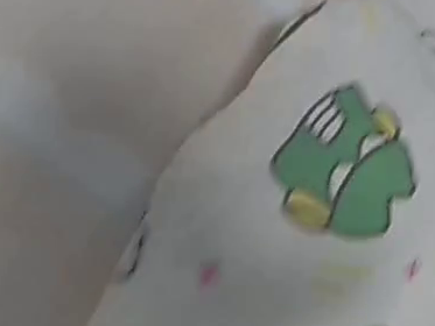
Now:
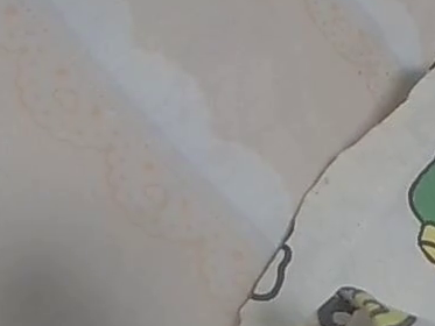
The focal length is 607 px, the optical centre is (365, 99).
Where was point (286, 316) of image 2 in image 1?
[143, 293]
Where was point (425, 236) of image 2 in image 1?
[290, 202]
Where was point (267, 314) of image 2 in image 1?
[126, 293]
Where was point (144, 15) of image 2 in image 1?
out of view
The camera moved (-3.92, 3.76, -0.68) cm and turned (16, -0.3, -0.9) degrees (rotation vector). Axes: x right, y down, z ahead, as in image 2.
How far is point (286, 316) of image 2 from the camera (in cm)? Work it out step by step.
Same point in image 1: (143, 293)
Lens distortion: too large to triangulate
Depth by eye: about 13.7 cm
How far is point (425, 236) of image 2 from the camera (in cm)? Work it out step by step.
Same point in image 1: (290, 202)
Lens distortion: small
Corrected for the turn = (290, 202) rotated by (-16, 0.3, 0.9) degrees = (283, 389)
Shift in y = 389 - 236 = 153 px
Pixels from centre = 389 - 99 = 290 px
Depth = (focal length * move down - pixels from centre * move ahead) / shift = (607 * 3.76 - 290 * (-0.68)) / 153 = (2282.32 - (-197.2)) / 153 = 2479.52 / 153 = 16.2 cm
